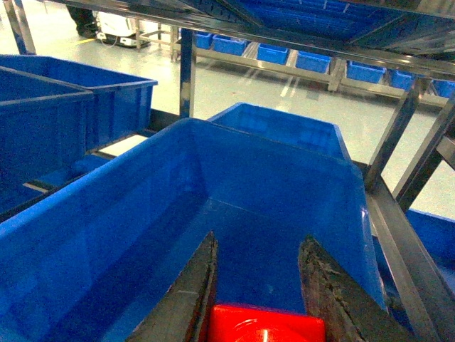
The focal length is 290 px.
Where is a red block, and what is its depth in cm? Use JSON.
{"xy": [266, 324], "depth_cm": 6.8}
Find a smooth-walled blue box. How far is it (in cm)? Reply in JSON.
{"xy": [143, 228], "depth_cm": 47.9}
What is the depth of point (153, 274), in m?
0.422
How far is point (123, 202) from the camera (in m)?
0.394
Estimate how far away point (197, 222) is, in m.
0.541
